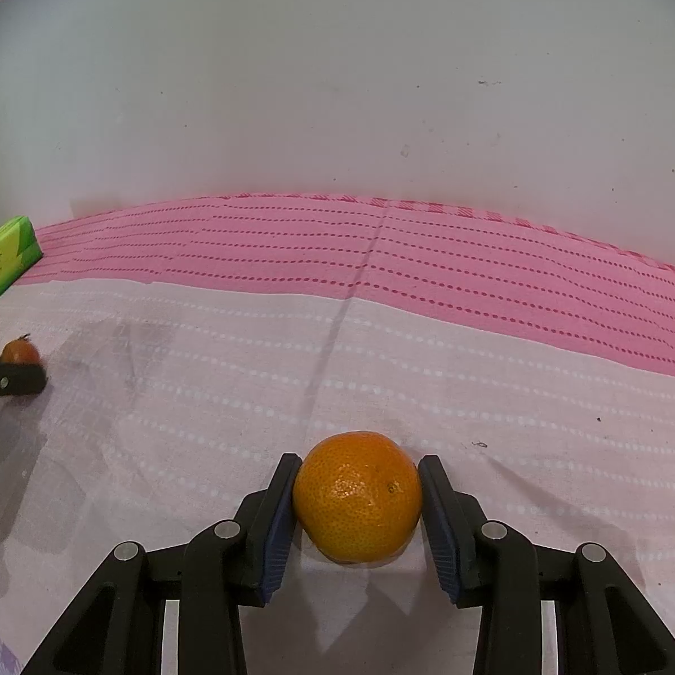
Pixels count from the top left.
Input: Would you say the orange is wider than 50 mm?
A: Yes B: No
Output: B: No
